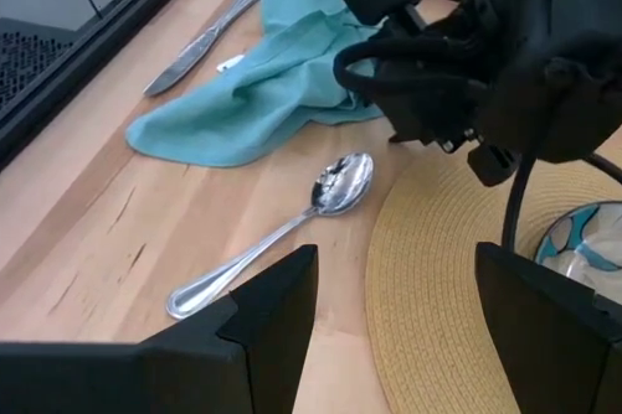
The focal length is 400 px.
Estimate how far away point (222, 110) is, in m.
0.343
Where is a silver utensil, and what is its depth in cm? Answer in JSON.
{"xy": [340, 189], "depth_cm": 31.1}
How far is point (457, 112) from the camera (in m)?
0.242
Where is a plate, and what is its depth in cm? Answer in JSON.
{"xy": [605, 246], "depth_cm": 31.9}
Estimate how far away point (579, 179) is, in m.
0.373
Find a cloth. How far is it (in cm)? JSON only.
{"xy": [236, 118], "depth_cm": 34.8}
